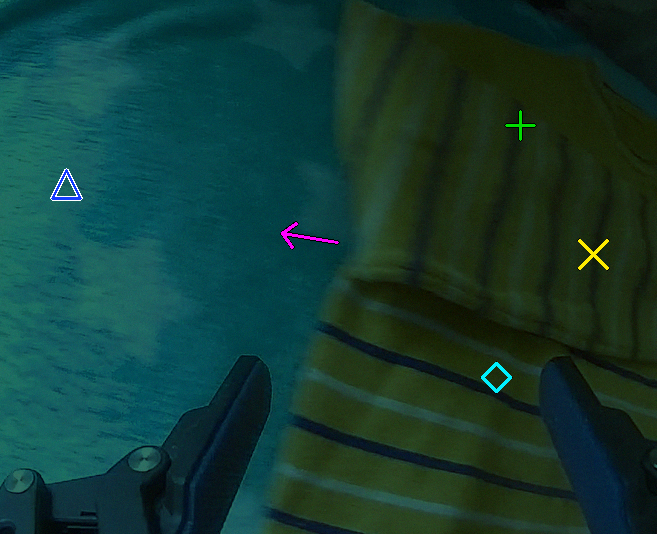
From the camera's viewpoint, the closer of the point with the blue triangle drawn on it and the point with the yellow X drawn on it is the point with the blue triangle drawn on it.
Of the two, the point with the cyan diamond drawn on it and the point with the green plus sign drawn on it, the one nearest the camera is the point with the cyan diamond drawn on it.
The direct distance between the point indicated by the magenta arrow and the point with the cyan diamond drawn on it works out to 12.4 cm.
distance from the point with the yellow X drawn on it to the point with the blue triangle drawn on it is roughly 28.2 cm
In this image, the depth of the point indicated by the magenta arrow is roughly 21.7 cm.
